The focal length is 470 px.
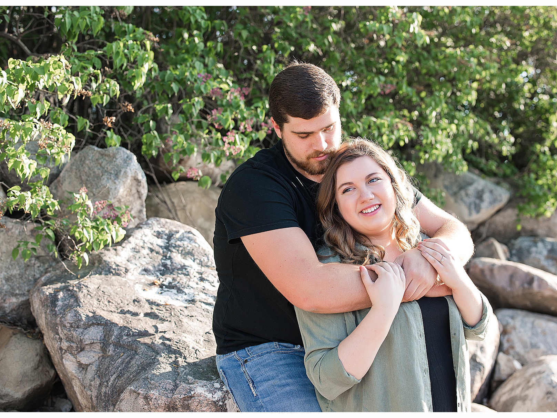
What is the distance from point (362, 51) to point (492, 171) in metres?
3.08

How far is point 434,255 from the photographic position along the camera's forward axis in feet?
5.80

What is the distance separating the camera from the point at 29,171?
8.67 feet

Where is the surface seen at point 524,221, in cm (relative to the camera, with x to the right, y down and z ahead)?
(331, 17, 635)

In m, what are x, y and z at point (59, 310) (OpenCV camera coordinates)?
(-1.24, 0.58, 2.63)

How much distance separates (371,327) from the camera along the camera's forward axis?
5.22 feet

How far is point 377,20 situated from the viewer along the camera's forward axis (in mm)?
4432

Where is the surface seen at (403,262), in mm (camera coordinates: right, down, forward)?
(469, 199, 1762)

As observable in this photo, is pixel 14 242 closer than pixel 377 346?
No

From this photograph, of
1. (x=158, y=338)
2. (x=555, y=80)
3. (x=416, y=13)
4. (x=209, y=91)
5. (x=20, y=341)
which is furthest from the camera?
(x=555, y=80)

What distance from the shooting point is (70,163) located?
3431 mm

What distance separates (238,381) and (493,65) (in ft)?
15.1

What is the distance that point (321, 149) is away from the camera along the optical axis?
6.89ft

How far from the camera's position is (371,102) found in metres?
4.87

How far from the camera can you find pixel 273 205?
70.1 inches

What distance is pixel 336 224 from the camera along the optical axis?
1.90 metres

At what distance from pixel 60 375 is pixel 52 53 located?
2.61 meters

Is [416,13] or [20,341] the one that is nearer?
[20,341]

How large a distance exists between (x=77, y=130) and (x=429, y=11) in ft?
12.5

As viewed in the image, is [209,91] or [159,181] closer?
[209,91]

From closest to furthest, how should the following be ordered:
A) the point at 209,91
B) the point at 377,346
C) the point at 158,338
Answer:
1. the point at 377,346
2. the point at 158,338
3. the point at 209,91

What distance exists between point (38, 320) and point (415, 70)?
458cm

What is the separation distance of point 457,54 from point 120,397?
4.39m
